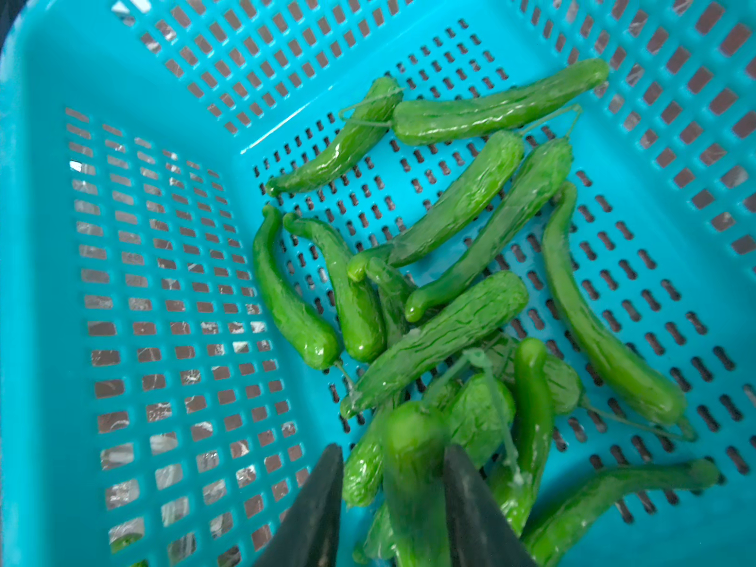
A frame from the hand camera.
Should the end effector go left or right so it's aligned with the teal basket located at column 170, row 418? left
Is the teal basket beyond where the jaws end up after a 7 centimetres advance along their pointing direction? no
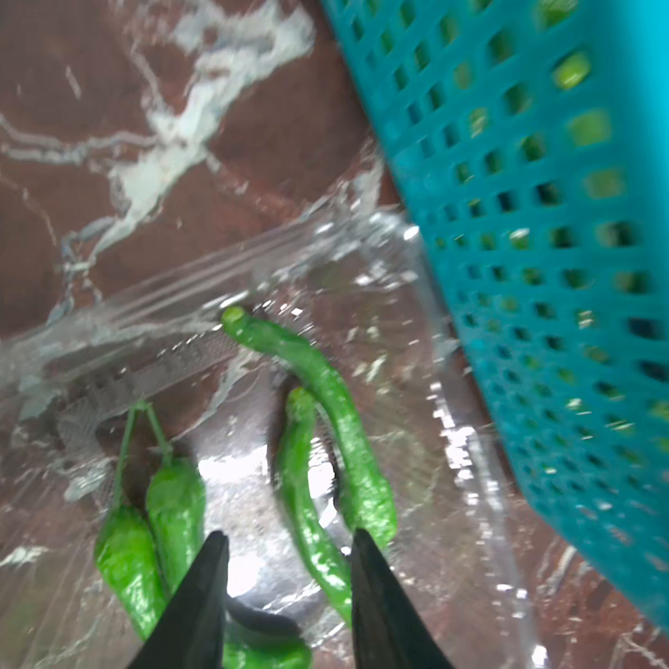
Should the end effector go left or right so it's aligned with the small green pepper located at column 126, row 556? left
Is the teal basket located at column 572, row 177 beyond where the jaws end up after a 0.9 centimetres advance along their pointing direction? yes
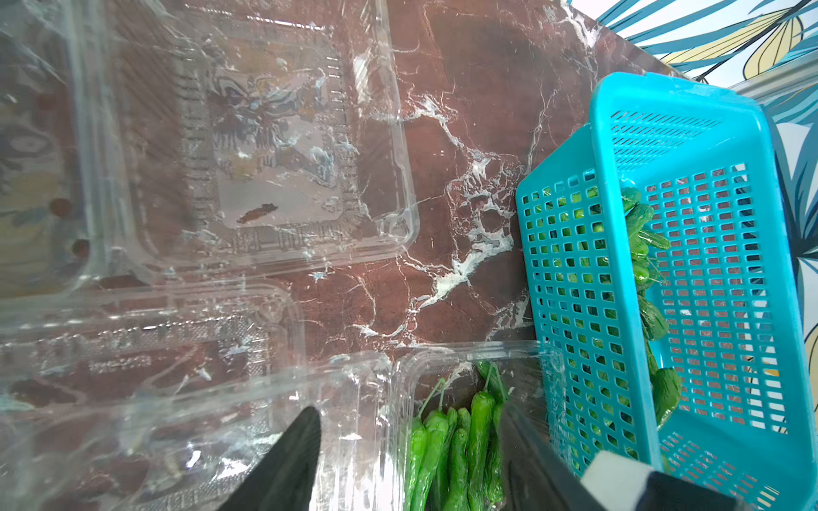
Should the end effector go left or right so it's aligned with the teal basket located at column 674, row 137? right
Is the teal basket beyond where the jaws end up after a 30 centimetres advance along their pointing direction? no
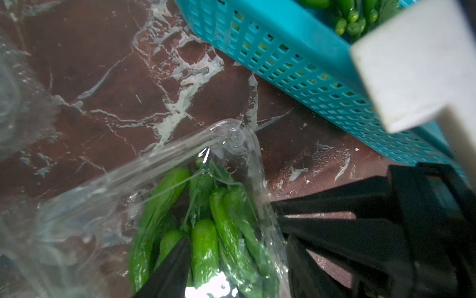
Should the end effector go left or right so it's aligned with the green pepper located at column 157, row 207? left
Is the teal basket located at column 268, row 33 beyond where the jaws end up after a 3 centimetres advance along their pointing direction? yes
